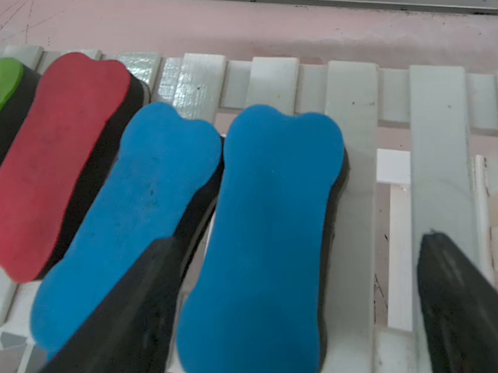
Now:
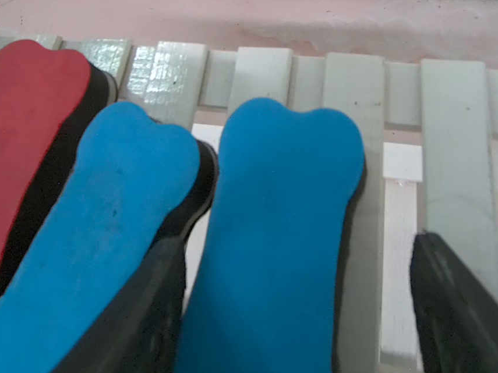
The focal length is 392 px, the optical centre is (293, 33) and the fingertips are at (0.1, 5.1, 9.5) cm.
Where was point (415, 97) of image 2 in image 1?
[404, 98]
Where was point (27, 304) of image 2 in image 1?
[82, 266]
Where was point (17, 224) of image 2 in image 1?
[72, 202]
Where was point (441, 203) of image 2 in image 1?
[426, 186]
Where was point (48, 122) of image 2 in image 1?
[95, 120]
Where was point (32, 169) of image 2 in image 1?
[84, 158]
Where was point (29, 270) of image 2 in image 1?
[83, 239]
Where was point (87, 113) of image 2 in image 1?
[127, 112]
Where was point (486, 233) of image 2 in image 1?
[464, 210]
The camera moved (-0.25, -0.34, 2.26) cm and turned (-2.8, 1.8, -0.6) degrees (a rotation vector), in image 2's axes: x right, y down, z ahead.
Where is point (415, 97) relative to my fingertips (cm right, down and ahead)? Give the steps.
In image 1: (404, 98)
Lens distortion: small
With the camera's turn undone = (404, 98) rotated by (2.8, -1.8, 0.6) degrees = (390, 79)
Disparity in x = 390 - 415 = -25 px
Pixels from centre = 390 - 293 = 97 px
Depth = (focal length * move right - pixels from centre * move ahead) / disparity = (392 * (-0.25) - 97 * 2.26) / (-25) = (-98 - 219.22) / (-25) = -317.22 / (-25) = 12.7 cm
Right of the camera ≈ 3.9 cm
Down from the camera ≈ 1.9 cm
Offset = (right, down, depth) - fingertips = (3.9, 1.9, 12.7) - (0.1, 5.1, 9.5) = (3.8, -3.2, 3.2) cm
Would the fingertips close on that exact spot? no
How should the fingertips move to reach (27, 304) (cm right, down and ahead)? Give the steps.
In image 1: (82, 266)
Lens distortion: small
With the camera's turn undone = (82, 266) rotated by (2.8, -1.8, 0.6) degrees = (70, 242)
Disparity in y = 242 - 304 = -62 px
Pixels from centre = 242 - 33 = 209 px
Depth = (focal length * move down - pixels from centre * move ahead) / disparity = (392 * (-0.34) - 209 * 2.26) / (-62) = (-133.28 - 472.34) / (-62) = -605.62 / (-62) = 9.8 cm
Right of the camera ≈ -6.7 cm
Down from the camera ≈ 6.3 cm
Offset = (right, down, depth) - fingertips = (-6.7, 6.3, 9.8) - (0.1, 5.1, 9.5) = (-6.8, 1.2, 0.3) cm
Would the fingertips close on that exact spot? no
